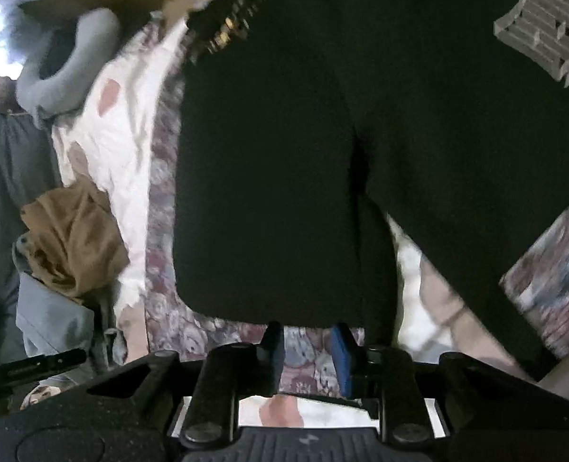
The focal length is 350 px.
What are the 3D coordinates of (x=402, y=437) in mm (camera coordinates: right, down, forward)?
(20, 37, 53)

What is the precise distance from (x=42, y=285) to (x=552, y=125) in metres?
0.704

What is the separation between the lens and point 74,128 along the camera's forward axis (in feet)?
2.136

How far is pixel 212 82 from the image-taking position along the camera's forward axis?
430 mm

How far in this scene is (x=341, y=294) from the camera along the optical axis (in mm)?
263

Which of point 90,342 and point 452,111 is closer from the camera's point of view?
point 452,111

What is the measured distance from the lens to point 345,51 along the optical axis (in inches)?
11.54

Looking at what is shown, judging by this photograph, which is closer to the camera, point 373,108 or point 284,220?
point 373,108

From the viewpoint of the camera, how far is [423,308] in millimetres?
237

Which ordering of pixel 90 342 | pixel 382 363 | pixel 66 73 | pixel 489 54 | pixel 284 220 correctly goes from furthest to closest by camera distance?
pixel 66 73
pixel 90 342
pixel 284 220
pixel 489 54
pixel 382 363

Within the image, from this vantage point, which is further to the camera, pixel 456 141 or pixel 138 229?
pixel 138 229

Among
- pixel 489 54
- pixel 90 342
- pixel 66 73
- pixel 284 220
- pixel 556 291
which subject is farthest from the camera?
pixel 66 73

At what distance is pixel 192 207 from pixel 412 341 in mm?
293

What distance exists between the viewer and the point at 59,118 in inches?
26.17

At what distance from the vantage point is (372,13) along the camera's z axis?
278mm

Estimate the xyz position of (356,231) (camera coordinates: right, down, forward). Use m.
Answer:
(0.053, 0.000, 0.257)

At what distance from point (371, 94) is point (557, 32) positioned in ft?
0.552

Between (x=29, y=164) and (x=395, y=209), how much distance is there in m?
0.783

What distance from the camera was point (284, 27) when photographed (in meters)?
0.346

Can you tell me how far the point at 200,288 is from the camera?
0.376m

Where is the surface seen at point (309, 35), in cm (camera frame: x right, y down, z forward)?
(2.2, -20.1, 32.3)

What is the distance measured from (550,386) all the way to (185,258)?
38.7 centimetres
